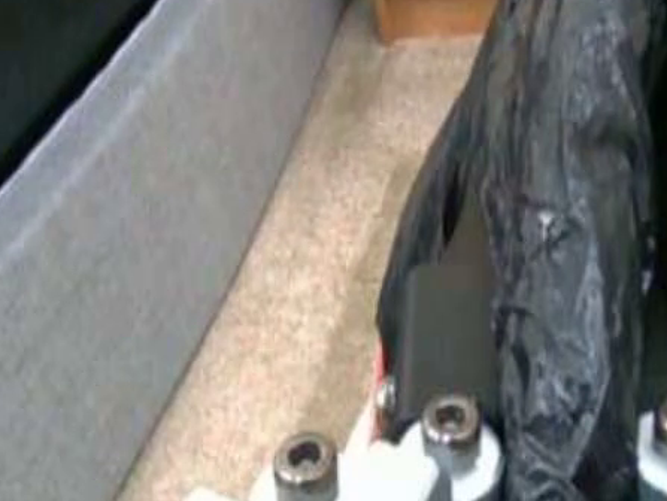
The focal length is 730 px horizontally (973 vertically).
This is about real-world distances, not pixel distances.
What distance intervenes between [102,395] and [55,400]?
41mm

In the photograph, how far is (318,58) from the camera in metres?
0.931

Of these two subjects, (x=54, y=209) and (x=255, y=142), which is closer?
(x=54, y=209)

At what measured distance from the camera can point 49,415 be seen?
0.534 m

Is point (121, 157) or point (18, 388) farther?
point (121, 157)

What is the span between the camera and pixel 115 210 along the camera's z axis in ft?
1.922

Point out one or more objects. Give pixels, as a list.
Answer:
- black bag (573, 209)

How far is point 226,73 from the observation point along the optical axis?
28.38 inches

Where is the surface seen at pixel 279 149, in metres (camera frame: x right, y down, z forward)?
(-0.055, -0.082, 0.817)

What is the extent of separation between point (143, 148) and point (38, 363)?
0.154 metres

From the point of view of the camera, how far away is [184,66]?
658 mm

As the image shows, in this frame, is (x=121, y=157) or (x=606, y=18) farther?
(x=121, y=157)

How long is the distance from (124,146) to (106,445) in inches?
6.68

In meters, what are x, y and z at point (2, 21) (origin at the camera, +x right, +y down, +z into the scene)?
(-0.222, -0.117, 0.538)

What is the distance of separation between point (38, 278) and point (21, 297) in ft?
0.049

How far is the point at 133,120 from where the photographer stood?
23.74 inches

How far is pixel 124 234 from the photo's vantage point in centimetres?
59.2

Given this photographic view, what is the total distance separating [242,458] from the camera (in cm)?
59.9
